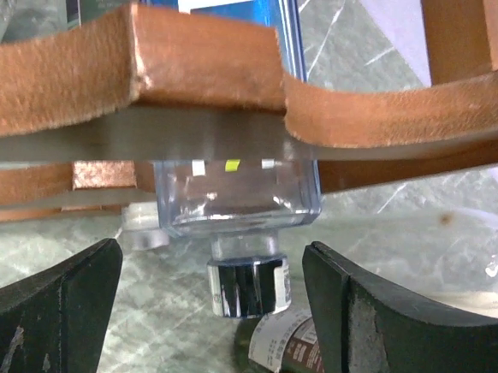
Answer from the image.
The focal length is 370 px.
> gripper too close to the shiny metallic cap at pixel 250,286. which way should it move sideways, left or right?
left
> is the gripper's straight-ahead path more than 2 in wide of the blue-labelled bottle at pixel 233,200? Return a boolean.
false
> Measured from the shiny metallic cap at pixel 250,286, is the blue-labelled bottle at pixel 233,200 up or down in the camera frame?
up
